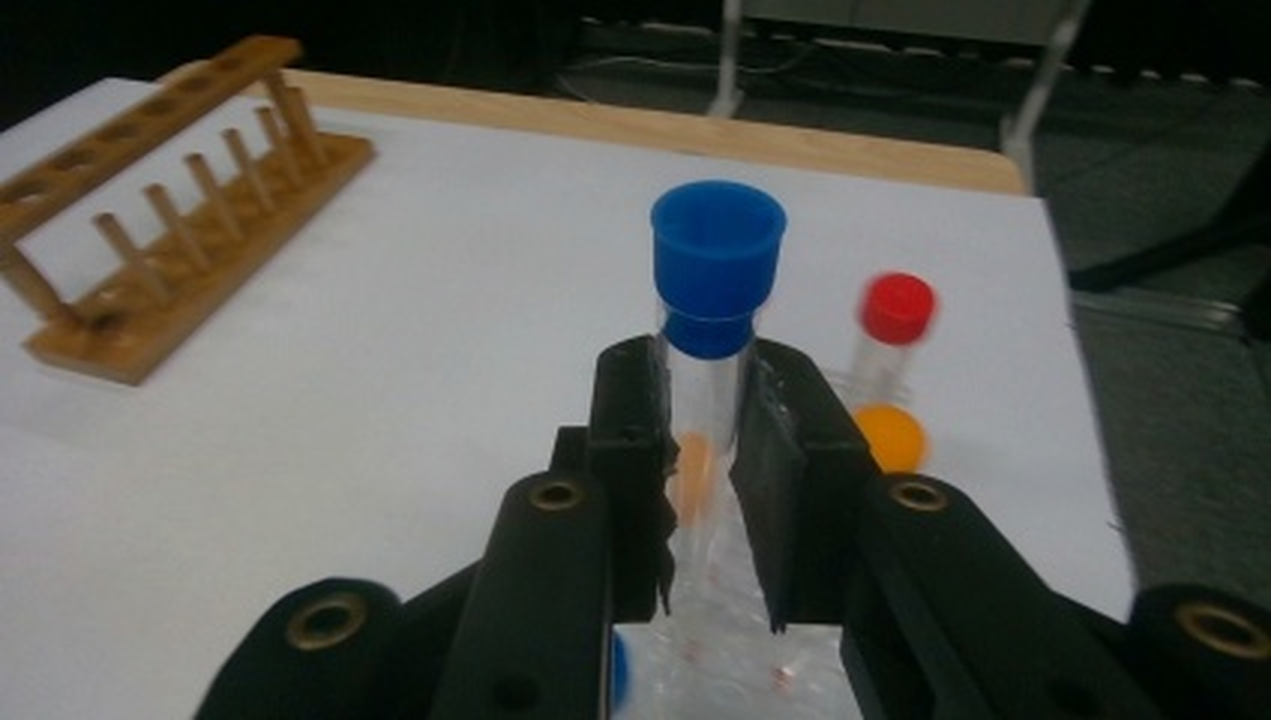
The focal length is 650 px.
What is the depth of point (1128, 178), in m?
1.518
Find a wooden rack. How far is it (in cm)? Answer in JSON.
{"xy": [112, 334], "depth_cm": 34.7}
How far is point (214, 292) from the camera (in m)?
0.376
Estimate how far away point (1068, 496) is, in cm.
28.3
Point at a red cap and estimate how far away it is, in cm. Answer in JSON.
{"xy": [897, 307], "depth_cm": 18.6}
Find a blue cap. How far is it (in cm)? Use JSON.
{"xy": [717, 217], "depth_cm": 7.3}
